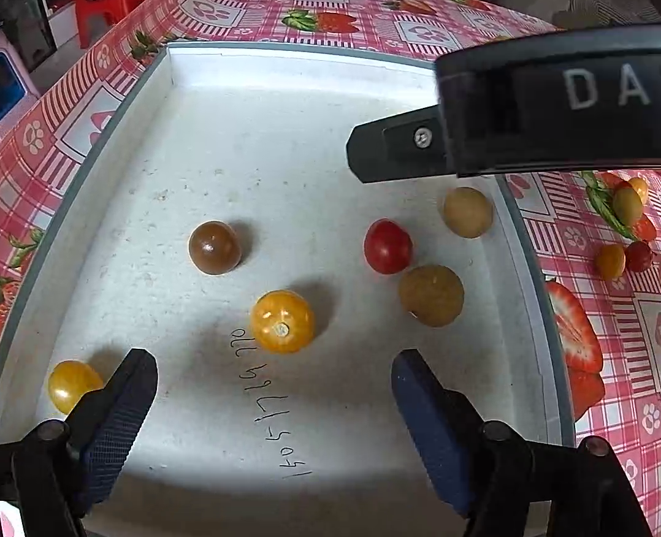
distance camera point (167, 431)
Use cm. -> 12.0 centimetres.
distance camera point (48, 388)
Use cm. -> 11.9 centimetres.
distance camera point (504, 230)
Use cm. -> 17.1 centimetres.
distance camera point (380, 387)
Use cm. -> 14.3 centimetres.
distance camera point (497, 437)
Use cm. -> 7.5 centimetres.
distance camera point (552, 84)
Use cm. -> 4.7 centimetres.
